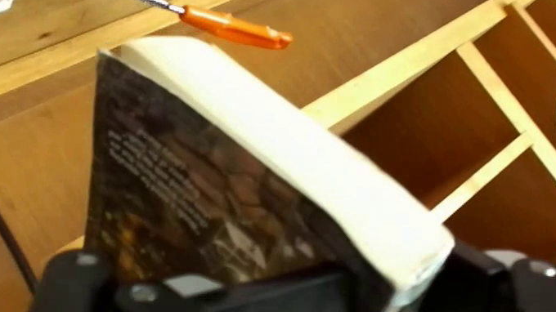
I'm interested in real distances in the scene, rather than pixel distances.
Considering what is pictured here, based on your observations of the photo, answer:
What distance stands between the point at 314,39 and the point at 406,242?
43.4 centimetres

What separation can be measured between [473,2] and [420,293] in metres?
0.594

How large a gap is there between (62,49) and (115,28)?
4.2 centimetres

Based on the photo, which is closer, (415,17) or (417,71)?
(417,71)

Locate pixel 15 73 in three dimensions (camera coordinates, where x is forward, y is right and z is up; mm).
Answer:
(377, -168, 53)

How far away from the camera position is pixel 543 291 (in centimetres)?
11.3

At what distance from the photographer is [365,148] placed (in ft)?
1.694

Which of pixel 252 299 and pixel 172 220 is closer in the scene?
pixel 252 299

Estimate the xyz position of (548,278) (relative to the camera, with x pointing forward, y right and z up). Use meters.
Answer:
(0.119, 0.052, -0.024)

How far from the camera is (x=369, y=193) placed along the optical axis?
0.479 feet

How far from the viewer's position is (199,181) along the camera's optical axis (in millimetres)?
163

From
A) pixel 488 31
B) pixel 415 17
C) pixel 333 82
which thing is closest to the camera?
pixel 488 31

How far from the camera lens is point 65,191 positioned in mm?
405

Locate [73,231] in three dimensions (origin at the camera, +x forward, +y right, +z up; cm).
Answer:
(39.8, -13.9, -5.1)

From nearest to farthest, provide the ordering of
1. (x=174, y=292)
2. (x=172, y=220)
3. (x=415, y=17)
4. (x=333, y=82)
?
(x=174, y=292) → (x=172, y=220) → (x=333, y=82) → (x=415, y=17)

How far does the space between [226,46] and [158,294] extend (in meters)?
0.414

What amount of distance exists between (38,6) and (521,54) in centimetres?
34.3

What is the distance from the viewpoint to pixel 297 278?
131 mm

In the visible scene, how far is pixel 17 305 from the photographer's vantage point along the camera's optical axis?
238 millimetres

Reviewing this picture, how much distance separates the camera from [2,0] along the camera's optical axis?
11.31 inches

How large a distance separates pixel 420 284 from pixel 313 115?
0.691ft

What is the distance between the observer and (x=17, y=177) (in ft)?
1.292

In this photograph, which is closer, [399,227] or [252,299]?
[252,299]
